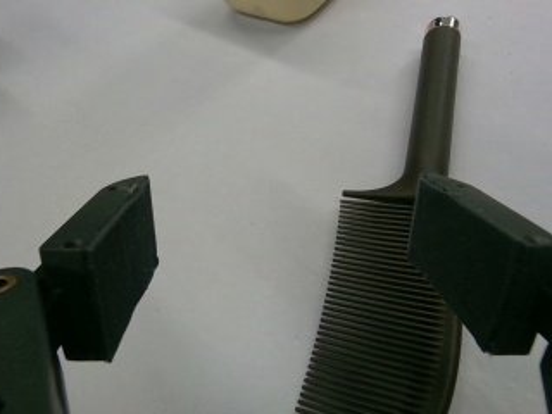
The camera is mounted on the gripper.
Question: I want to know how far the dark comb at (x=399, y=285) is from the camera. Measure in cm. Format: JSON
Answer: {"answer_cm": 15.4}

